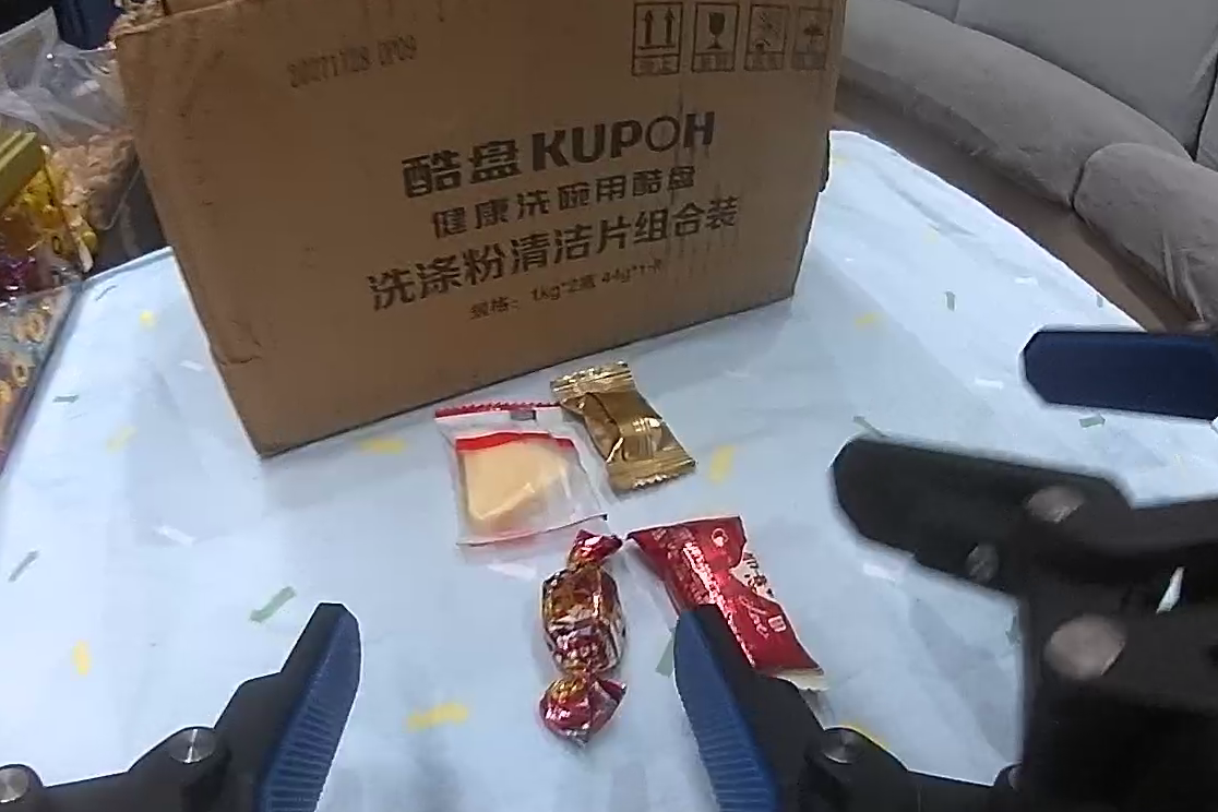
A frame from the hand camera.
[request] Someone mistakenly called the smaller of these two the bigger one. Which did they call bigger, the cardboard box at (436, 168) or the small yellow packet at (642, 454)?
a. the cardboard box
b. the small yellow packet
[reply] b.
[request] Photographed from the same distance, which would take up fewer pixels in the image, the cardboard box at (436, 168) or the small yellow packet at (642, 454)?
a. the small yellow packet
b. the cardboard box
[reply] a.
